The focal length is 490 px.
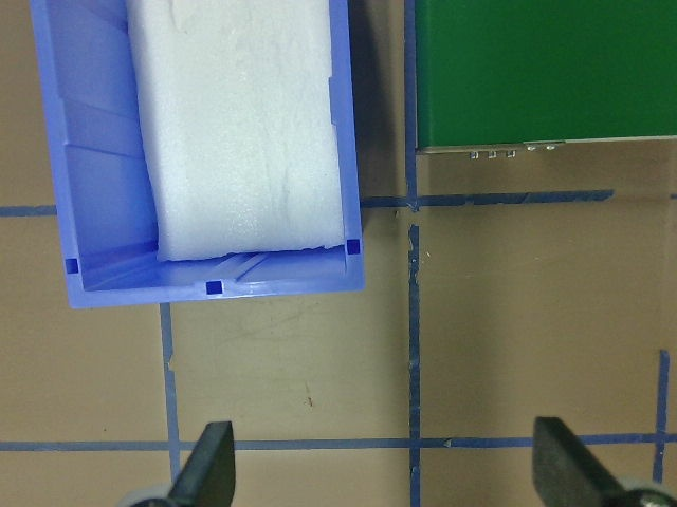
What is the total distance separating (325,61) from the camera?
1.340 feet

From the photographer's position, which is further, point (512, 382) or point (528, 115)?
point (512, 382)

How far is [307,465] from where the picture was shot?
1.599 feet

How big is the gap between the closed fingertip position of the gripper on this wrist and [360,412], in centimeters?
33.3

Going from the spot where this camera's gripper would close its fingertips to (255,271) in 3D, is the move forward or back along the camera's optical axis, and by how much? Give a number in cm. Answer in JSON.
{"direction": "forward", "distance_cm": 20.0}

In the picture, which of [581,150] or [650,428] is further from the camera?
[650,428]

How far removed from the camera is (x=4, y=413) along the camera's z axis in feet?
1.599

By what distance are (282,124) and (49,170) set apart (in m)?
0.229

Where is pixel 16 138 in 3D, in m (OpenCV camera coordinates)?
(-0.301, -0.108, 0.453)

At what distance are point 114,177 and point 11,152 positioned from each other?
6.26 inches

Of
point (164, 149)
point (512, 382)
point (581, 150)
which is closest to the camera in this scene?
point (164, 149)

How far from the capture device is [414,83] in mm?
439

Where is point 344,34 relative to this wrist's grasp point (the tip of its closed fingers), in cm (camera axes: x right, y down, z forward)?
(-1.1, -19.5, 14.4)

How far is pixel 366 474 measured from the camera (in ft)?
1.600

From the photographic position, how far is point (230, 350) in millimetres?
474

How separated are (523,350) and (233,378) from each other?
0.920ft

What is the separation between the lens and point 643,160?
445mm

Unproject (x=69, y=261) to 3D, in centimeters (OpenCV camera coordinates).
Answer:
(-18.1, 0.4, 32.5)

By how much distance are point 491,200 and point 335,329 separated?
7.43 inches

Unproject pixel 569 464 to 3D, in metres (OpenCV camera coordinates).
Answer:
(0.056, 0.051, 0.120)

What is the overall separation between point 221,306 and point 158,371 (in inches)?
3.59

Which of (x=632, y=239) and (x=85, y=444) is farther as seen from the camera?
(x=85, y=444)

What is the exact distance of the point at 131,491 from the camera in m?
0.495

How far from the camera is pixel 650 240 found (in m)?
0.454

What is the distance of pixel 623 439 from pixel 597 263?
17.9cm

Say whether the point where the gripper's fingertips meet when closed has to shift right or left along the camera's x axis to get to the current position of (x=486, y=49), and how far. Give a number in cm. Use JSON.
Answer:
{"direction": "right", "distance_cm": 9.6}

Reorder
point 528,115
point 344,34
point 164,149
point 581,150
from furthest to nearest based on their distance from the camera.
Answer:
point 581,150 → point 164,149 → point 528,115 → point 344,34
